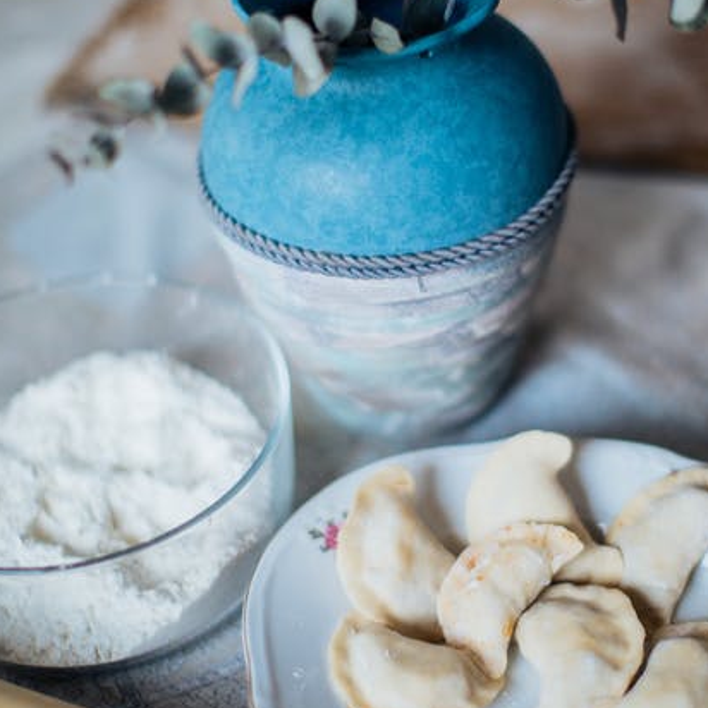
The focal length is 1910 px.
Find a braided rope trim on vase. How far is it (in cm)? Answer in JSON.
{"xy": [397, 260], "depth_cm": 82.3}
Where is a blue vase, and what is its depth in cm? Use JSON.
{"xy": [390, 186], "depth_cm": 81.3}
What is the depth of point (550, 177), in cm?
85.1
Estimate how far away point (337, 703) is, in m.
0.763
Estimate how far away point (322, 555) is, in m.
0.811
